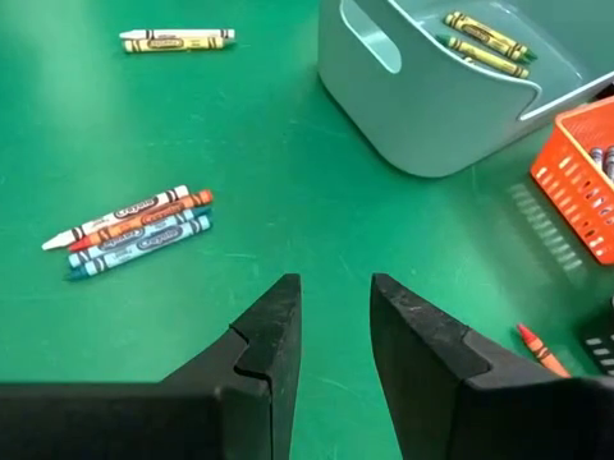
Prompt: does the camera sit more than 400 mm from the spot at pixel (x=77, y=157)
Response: nope

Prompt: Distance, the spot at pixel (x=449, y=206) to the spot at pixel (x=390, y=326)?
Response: roughly 24.1 cm

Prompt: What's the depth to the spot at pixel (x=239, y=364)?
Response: I'd say 6.2 cm.

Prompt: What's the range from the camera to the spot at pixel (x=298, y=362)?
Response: Looks like 9.3 cm.

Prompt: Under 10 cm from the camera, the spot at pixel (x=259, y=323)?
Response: yep

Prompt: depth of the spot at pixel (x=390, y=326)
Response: It's 8.8 cm away.

